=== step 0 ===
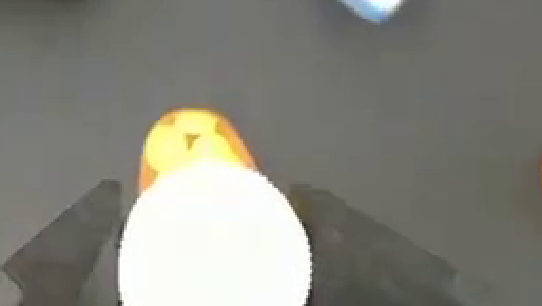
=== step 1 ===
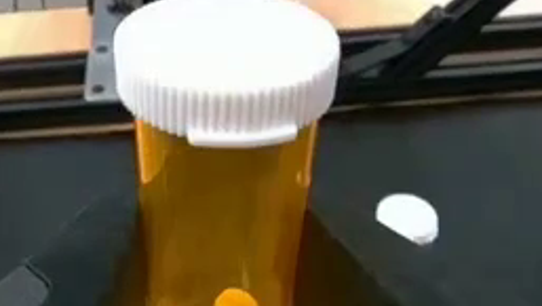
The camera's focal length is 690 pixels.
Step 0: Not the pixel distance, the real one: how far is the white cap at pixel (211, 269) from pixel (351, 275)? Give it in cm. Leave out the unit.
1.7
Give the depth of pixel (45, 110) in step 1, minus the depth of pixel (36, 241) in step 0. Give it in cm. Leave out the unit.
37.5
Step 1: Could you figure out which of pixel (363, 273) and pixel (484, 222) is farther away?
pixel (484, 222)
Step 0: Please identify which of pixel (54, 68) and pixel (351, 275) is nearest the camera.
pixel (351, 275)
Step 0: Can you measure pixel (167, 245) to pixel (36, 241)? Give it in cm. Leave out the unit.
1.6
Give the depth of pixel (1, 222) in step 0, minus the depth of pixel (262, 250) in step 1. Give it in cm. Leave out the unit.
23.3
